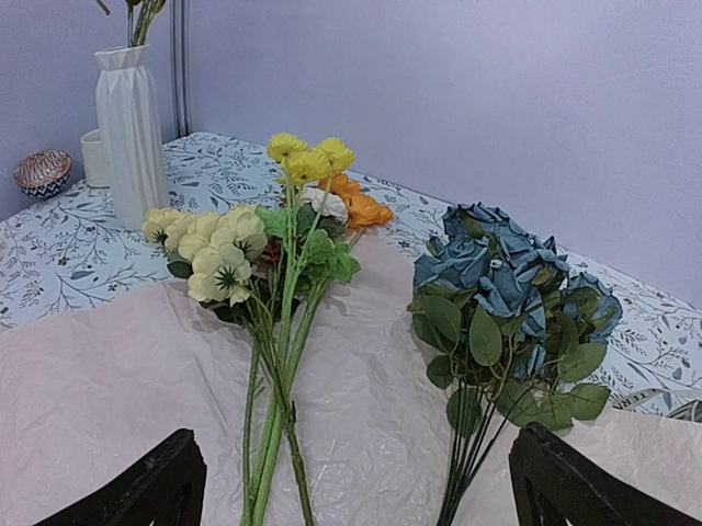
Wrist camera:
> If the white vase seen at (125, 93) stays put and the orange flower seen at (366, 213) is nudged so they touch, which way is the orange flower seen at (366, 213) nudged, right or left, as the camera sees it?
left
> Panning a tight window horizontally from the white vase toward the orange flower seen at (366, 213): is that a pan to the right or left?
right
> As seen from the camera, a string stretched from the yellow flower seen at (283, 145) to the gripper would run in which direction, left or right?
right
